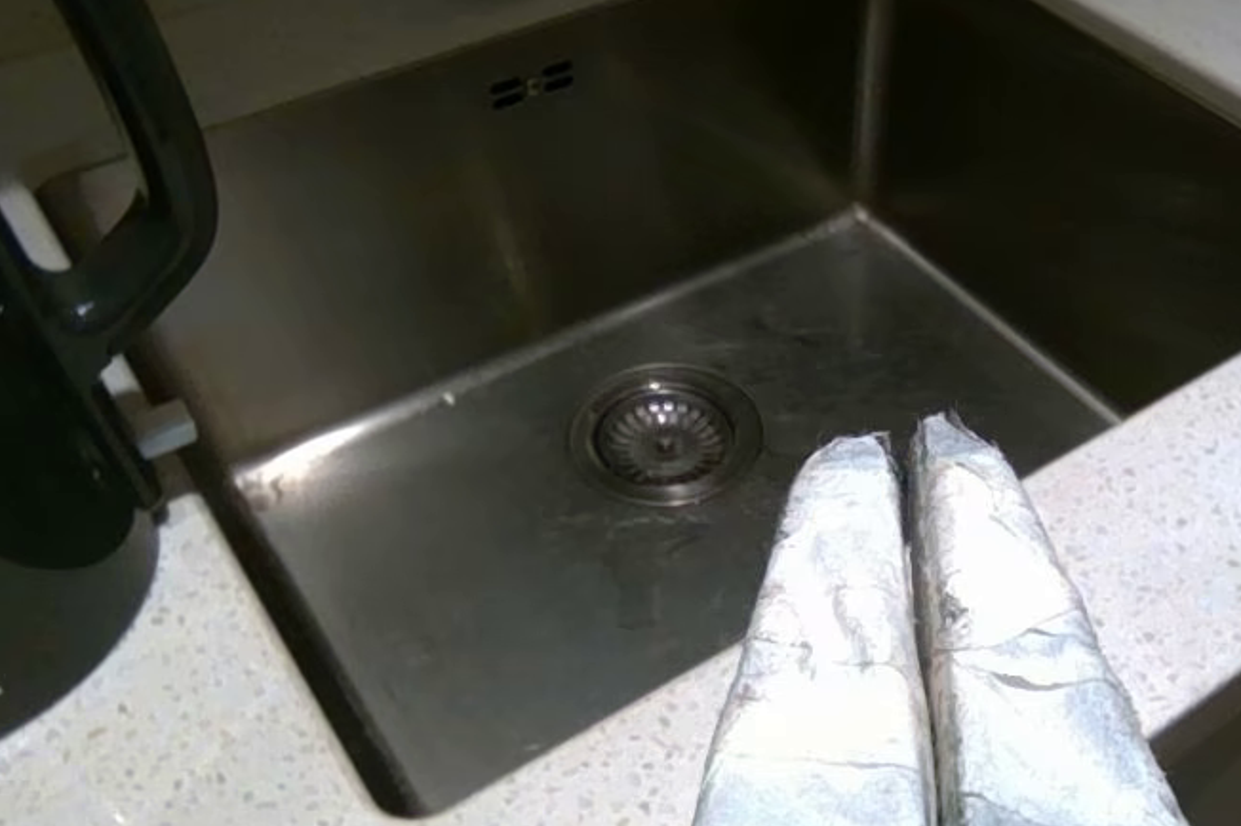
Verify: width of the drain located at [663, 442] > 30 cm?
no
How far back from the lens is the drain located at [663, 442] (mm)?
743 mm.
